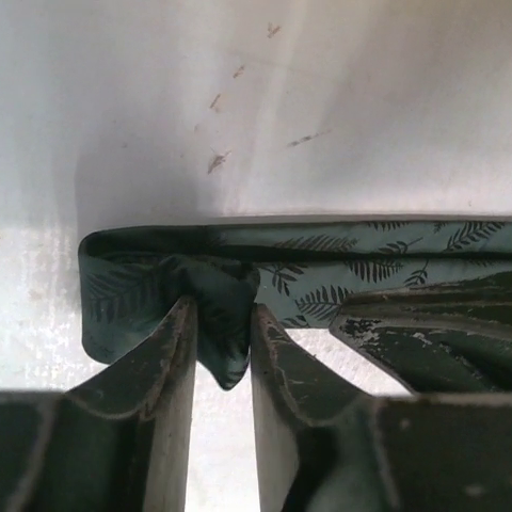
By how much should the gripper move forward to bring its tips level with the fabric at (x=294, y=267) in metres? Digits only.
0.030
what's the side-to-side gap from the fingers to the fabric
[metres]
right 0.028
